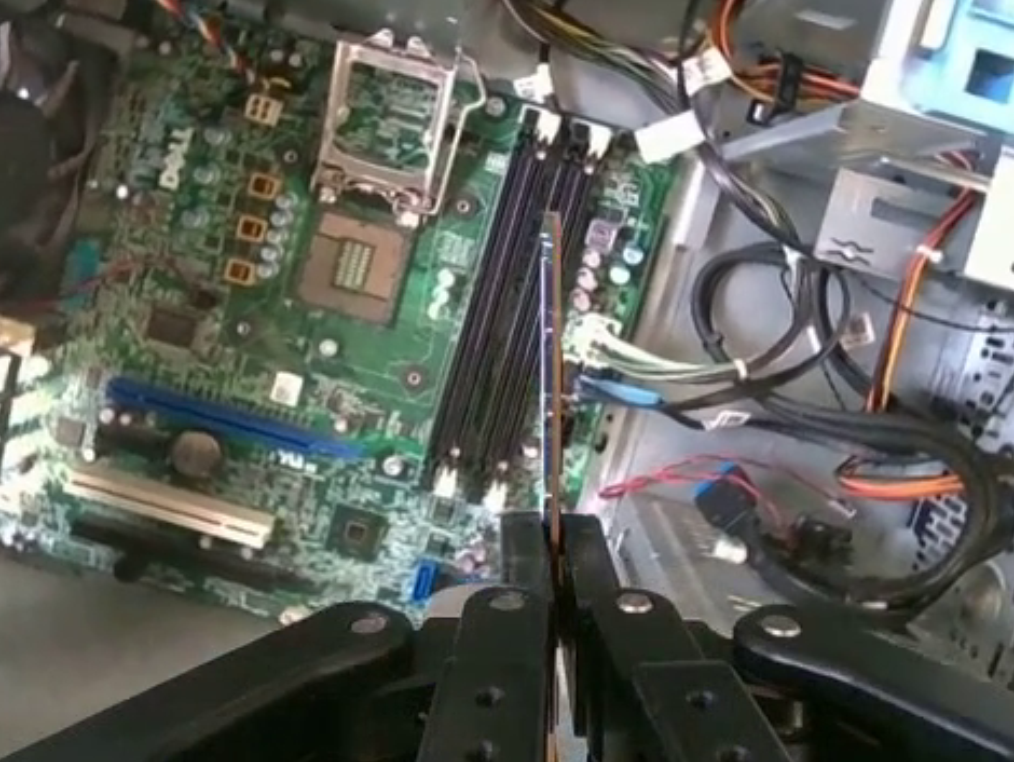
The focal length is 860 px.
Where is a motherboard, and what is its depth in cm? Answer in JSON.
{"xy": [272, 417], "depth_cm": 36.3}
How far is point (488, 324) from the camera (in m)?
0.354
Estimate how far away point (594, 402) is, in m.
0.362
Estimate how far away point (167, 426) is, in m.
0.363
